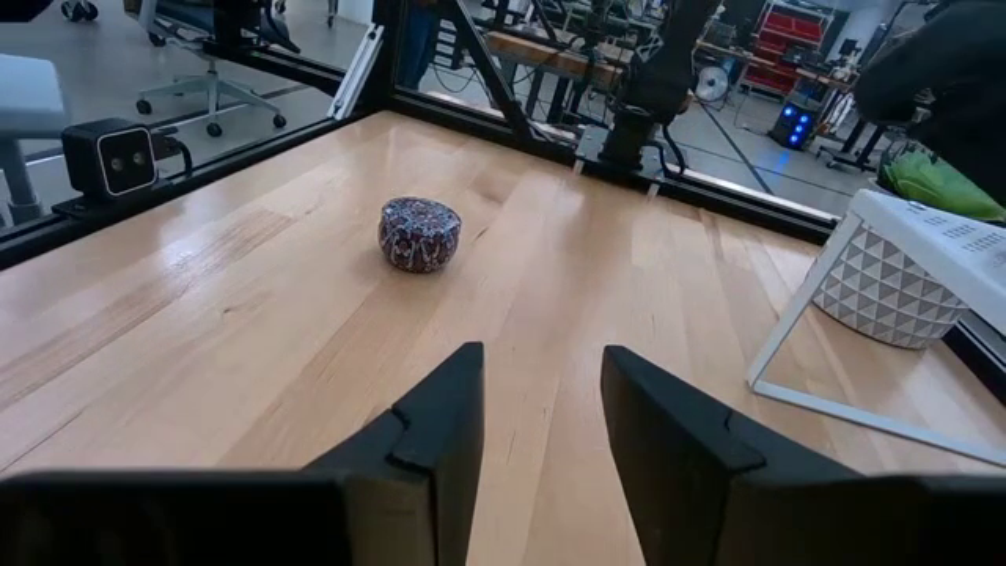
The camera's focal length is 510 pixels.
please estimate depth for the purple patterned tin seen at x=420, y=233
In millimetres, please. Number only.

370

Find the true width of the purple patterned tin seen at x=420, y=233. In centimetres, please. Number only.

5.8

